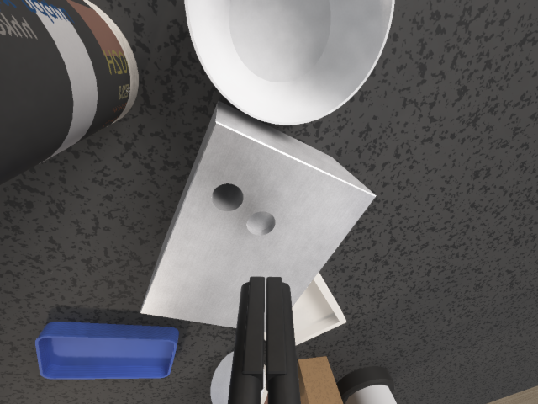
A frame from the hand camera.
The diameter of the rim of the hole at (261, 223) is 0.6 inches.
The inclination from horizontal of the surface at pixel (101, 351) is 0°.
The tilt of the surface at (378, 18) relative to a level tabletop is 72°.
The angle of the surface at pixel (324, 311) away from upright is 90°.
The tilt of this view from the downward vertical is 31°.
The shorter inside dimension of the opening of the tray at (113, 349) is 2.5 inches.
